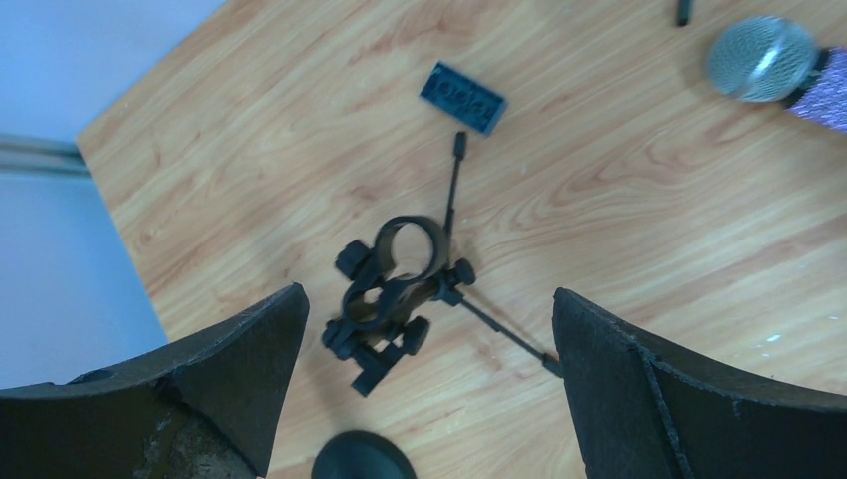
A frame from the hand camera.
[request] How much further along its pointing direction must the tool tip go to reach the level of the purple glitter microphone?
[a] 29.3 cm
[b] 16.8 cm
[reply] b
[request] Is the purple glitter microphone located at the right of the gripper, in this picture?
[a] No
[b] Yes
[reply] b
